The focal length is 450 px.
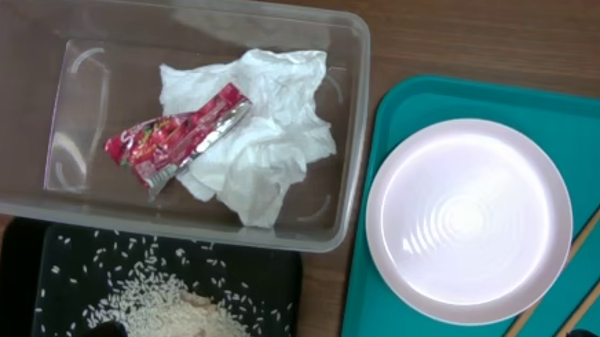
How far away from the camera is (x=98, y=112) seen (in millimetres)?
469

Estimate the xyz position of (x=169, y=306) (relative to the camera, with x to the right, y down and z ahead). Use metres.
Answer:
(-0.123, 0.132, 0.435)

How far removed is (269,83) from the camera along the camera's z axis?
1.399 ft

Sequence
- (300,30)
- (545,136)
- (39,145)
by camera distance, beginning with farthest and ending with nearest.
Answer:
(39,145) > (545,136) > (300,30)

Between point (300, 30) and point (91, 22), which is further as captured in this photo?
point (91, 22)

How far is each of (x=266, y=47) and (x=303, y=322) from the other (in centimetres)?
26.1

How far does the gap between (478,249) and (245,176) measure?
22.7 cm

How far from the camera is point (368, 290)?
413 mm

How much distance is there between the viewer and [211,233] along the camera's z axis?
0.36 meters

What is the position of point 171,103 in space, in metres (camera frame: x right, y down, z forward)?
(-0.122, -0.062, 0.448)

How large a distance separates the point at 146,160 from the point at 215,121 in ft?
0.25

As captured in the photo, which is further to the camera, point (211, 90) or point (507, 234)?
point (211, 90)

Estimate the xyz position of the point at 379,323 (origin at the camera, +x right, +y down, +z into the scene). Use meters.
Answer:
(0.075, 0.146, 0.408)

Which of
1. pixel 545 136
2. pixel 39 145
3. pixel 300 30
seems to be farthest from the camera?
pixel 39 145

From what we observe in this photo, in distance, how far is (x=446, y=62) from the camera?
0.43 meters

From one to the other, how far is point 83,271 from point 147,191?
0.10m

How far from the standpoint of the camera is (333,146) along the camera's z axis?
424mm

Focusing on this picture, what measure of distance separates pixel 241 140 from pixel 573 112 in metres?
0.32

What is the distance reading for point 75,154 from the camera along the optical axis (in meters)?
0.47

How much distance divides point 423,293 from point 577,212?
0.547 feet

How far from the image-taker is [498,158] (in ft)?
1.31

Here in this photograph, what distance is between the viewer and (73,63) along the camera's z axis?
47.5 centimetres

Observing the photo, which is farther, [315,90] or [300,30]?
[315,90]
